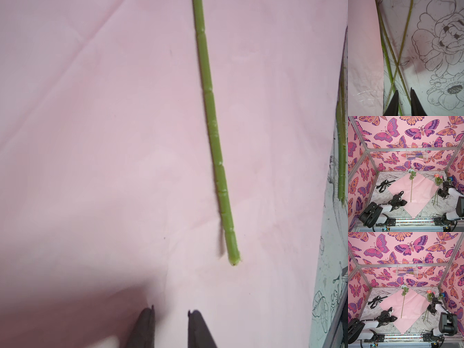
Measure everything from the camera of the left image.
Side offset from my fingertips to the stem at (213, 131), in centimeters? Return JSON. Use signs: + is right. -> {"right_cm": 2.5}
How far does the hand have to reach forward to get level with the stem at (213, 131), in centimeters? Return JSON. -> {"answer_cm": 6.2}
